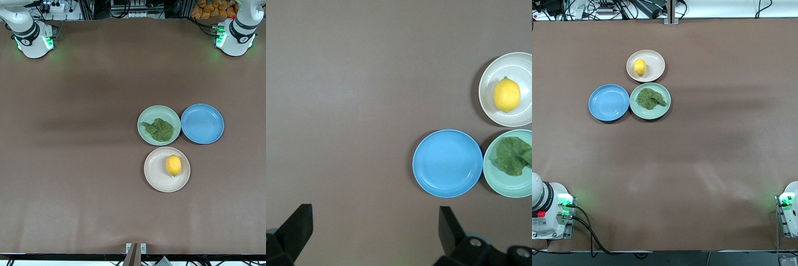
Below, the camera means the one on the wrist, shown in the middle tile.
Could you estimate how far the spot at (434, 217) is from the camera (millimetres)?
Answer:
650 mm
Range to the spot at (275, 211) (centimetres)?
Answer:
64.6 cm
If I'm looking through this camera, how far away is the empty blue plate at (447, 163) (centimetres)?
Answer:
62.6 cm
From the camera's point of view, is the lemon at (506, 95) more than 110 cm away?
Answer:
Nope
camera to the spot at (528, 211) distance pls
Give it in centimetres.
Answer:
65.0 cm
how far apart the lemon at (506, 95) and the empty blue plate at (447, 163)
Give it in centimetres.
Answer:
23.6 cm
